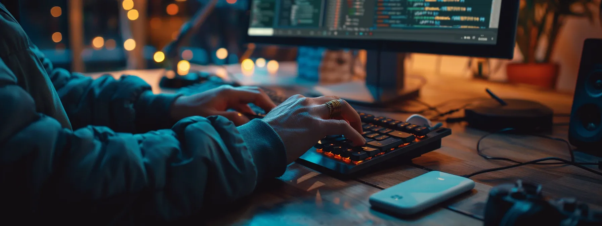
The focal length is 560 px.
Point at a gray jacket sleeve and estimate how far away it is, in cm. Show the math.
Pixel: (109, 100)
Edge pixels: (32, 50), (174, 121)
Size in the image = √((174 − 32)² + (121 − 50)²) = 159 px
Real size ≈ 27.0 cm
Distance = focal length × real size ÷ size in the image = 560 × 27.0 ÷ 159 = 95.1 cm
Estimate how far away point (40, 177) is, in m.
0.558
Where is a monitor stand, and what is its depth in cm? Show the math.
Pixel: (377, 82)
Edge pixels: (311, 95), (422, 78)
Size in the image = √((422 − 311)² + (95 − 78)²) = 112 px
Real size ≈ 25.6 cm
Distance = focal length × real size ÷ size in the image = 560 × 25.6 ÷ 112 = 128.0 cm
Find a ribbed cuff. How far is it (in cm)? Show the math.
Pixel: (264, 149)
Edge pixels: (251, 120), (277, 176)
Size in the image = √((277 − 251)² + (176 − 120)²) = 62 px
Real size ≈ 7.4 cm
Distance = focal length × real size ÷ size in the image = 560 × 7.4 ÷ 62 = 66.8 cm
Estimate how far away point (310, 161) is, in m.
0.757
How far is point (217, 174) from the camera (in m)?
0.618
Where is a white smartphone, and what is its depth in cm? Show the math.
Pixel: (420, 193)
Edge pixels: (371, 203), (472, 181)
Size in the image = √((472 − 371)² + (203 − 181)²) = 103 px
Real size ≈ 12.0 cm
Distance = focal length × real size ÷ size in the image = 560 × 12.0 ÷ 103 = 65.2 cm
